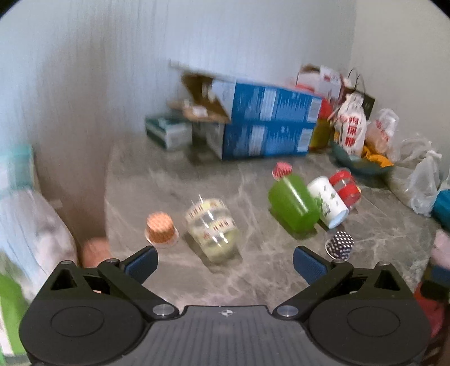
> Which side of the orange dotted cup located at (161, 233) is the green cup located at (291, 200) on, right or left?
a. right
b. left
a.
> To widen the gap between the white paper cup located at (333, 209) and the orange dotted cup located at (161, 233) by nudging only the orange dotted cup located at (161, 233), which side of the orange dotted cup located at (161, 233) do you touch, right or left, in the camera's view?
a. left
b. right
b.
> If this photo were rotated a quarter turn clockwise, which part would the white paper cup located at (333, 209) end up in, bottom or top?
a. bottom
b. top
a.
